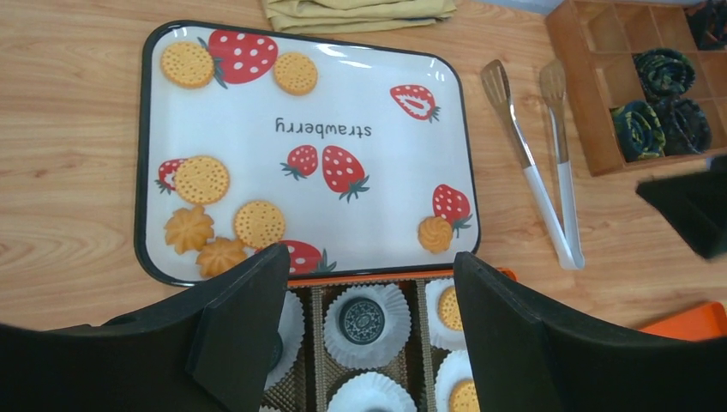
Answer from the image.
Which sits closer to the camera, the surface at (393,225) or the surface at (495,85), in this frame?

surface at (393,225)

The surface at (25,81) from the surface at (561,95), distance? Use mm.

610

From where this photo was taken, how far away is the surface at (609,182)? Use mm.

546

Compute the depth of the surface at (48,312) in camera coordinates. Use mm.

302

